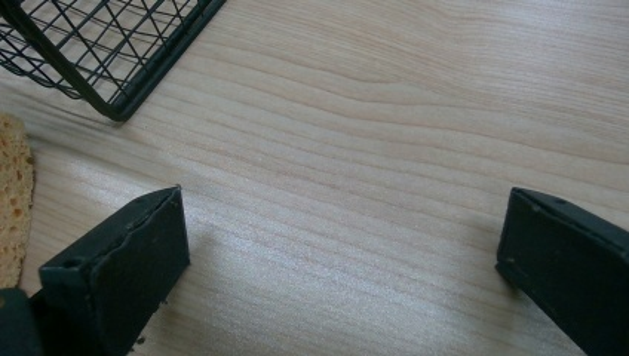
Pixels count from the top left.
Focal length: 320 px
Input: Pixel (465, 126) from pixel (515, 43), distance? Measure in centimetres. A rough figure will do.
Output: Approximately 5 centimetres.
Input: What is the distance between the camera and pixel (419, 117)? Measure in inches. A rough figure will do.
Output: It's 5 inches away.
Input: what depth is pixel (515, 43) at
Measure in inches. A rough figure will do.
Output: It's about 5 inches away.
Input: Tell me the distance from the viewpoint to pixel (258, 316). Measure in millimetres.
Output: Roughly 88 millimetres from the viewpoint.
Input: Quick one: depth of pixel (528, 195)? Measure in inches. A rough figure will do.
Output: Maybe 3 inches.
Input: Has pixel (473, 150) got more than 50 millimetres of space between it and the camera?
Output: yes
